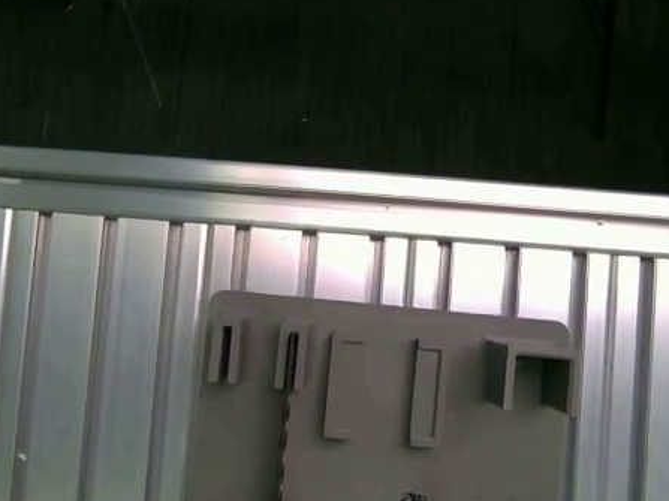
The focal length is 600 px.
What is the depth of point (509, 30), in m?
1.166
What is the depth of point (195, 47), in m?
1.176
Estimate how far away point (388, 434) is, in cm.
33.7
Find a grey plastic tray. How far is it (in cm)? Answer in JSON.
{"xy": [353, 407], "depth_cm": 33.0}
